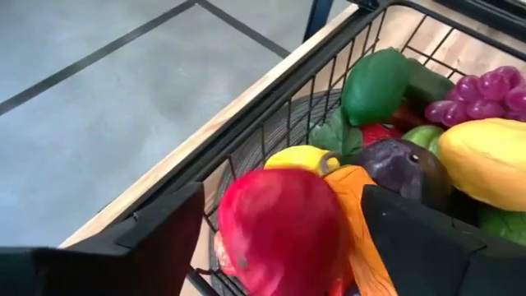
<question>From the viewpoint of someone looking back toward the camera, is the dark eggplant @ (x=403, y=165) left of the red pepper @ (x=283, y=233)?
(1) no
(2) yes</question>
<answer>(2)</answer>
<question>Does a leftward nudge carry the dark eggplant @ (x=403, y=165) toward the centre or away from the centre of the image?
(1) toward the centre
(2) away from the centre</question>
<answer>(1)</answer>
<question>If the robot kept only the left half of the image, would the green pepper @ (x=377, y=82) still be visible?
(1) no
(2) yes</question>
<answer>(1)</answer>
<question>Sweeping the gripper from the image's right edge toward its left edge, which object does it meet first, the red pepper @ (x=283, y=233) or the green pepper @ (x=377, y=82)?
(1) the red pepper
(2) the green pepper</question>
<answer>(2)</answer>
